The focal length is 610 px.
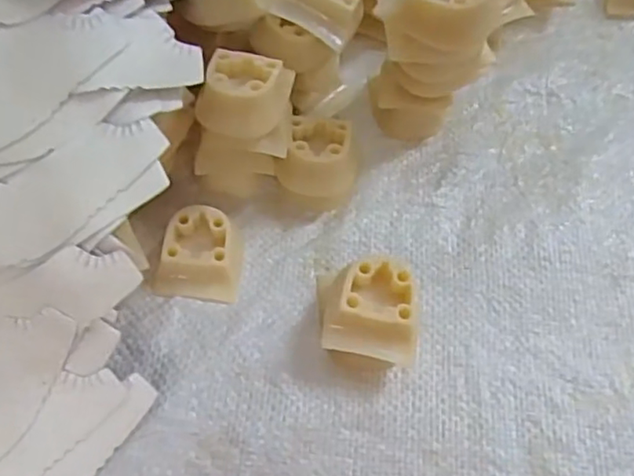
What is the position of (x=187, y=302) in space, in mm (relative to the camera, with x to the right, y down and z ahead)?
(-59, 29, 276)

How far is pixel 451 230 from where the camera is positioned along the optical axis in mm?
304

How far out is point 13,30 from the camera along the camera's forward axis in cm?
22.5

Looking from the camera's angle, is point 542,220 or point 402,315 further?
point 542,220

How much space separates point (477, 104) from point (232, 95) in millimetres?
155

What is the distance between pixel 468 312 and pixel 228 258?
112 millimetres

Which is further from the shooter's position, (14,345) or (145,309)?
(145,309)

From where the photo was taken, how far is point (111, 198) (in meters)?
0.22

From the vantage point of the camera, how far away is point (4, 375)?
0.23m

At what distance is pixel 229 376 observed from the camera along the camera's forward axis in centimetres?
25.9

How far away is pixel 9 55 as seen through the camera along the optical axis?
0.23 m

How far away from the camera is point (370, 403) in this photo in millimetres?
259

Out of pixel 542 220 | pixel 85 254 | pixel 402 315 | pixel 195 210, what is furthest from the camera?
pixel 542 220

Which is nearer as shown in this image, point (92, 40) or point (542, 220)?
point (92, 40)

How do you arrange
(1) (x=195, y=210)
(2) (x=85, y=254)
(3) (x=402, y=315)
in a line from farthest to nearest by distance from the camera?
1. (1) (x=195, y=210)
2. (3) (x=402, y=315)
3. (2) (x=85, y=254)

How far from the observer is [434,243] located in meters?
0.30

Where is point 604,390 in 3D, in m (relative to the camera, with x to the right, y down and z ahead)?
(0.123, 0.066, 0.271)

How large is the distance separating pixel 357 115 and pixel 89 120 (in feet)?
0.52

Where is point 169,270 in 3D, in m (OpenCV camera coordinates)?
(-0.067, 0.015, 0.273)

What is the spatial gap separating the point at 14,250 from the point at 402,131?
204 mm

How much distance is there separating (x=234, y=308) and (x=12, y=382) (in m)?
0.10

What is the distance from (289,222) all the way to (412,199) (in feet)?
0.21

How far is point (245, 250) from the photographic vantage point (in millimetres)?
291
